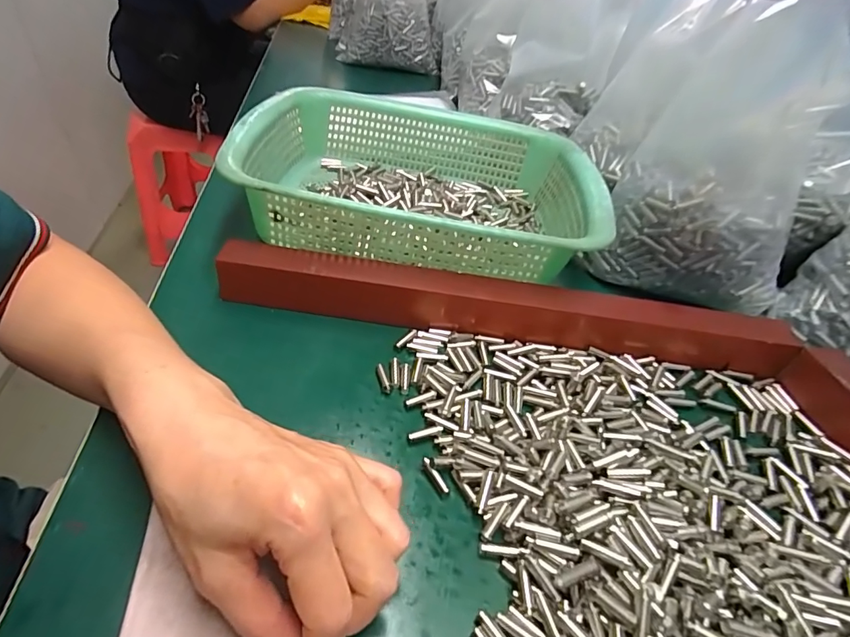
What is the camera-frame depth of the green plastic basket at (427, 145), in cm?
41.2
